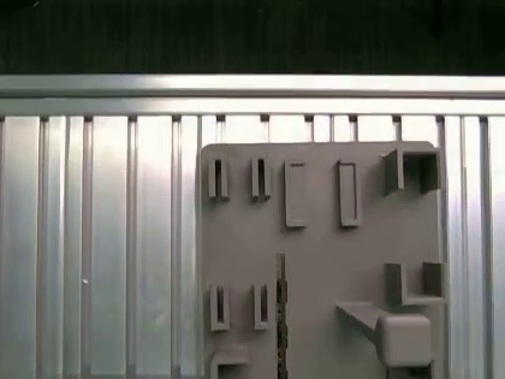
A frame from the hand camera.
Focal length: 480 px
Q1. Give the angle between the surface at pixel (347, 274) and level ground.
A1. 0°

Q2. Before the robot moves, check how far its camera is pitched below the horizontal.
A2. 83°

